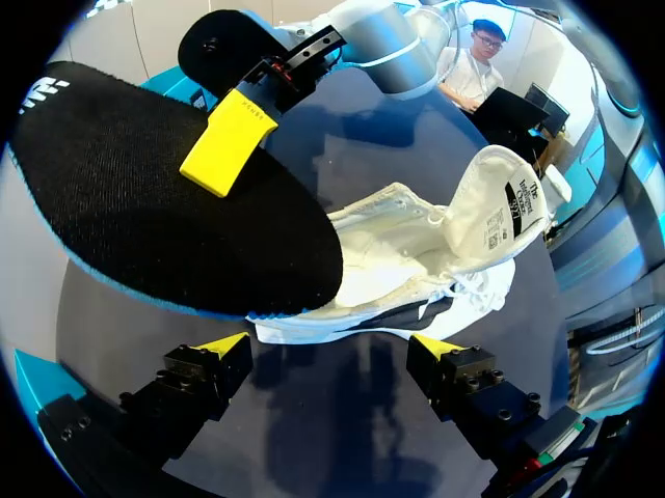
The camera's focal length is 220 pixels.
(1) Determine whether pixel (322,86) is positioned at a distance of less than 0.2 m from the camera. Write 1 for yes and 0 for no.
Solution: 0
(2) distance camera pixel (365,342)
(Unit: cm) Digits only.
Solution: 19.7
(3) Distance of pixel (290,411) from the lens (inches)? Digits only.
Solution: 6.4
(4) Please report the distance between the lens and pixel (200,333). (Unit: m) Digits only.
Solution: 0.189
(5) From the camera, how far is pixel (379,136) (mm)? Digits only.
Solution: 345
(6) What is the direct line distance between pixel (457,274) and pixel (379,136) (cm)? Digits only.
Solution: 31.9
